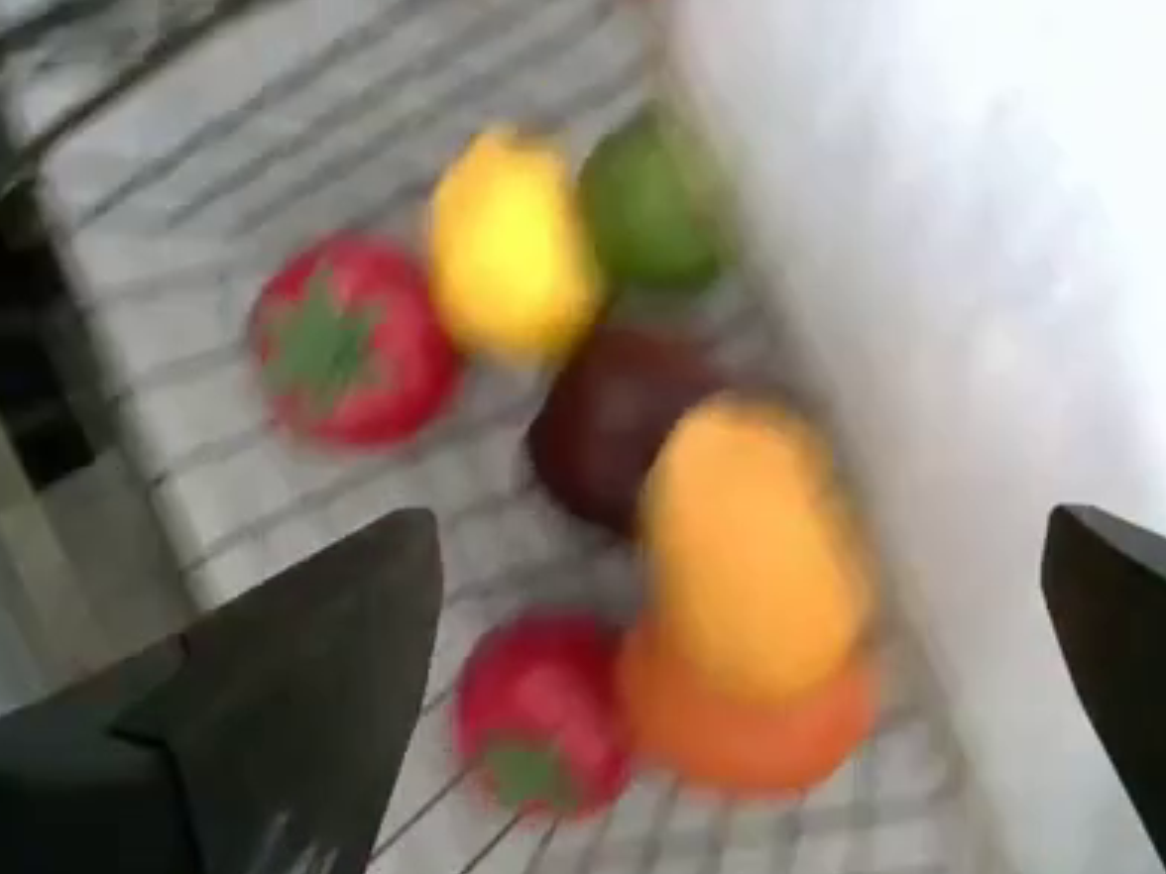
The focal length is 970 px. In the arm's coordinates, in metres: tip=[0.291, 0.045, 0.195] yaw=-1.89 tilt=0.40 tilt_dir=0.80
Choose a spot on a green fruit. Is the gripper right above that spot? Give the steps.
Green fruit: at (646, 188)
Where the gripper would land: (929, 338)
Error right in the picture ≈ -0.070 m
Error up in the picture ≈ 0.044 m
Picture right, in the arm's axes = (cos(yaw), sin(yaw)) = (cos(-1.89), sin(-1.89)) = (-0.314, -0.949)
Picture up, in the arm's axes = (-sin(yaw), cos(yaw)) = (0.949, -0.314)
Move = error right * picture right + error up * picture up = -0.070 * (-0.314, -0.949) + 0.044 * (0.949, -0.314) = (0.064, 0.053) m
New position = tip + move = (0.291, 0.045) + (0.064, 0.053) = (0.355, 0.098) m
Length of the move = sqrt(0.064^2 + 0.053^2) = 0.083 m
Lined up (within 0.02 m)? 0.083 >= 0.02, so no
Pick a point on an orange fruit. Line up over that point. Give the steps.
Orange fruit: at (751, 750)
Where the gripper would land: (929, 338)
Error right in the picture ≈ -0.037 m
Error up in the picture ≈ -0.110 m
Picture right, in the arm's axes = (cos(yaw), sin(yaw)) = (cos(-1.89), sin(-1.89)) = (-0.314, -0.949)
Picture up, in the arm's axes = (-sin(yaw), cos(yaw)) = (0.949, -0.314)
Move = error right * picture right + error up * picture up = -0.037 * (-0.314, -0.949) + (-0.110) * (0.949, -0.314) = (-0.093, 0.070) m
New position = tip + move = (0.291, 0.045) + (-0.093, 0.070) = (0.198, 0.115) m
Length of the move = sqrt((-0.093)^2 + 0.070^2) = 0.116 m
Lined up before moving (within 0.02 m)? 0.116 >= 0.02, so no
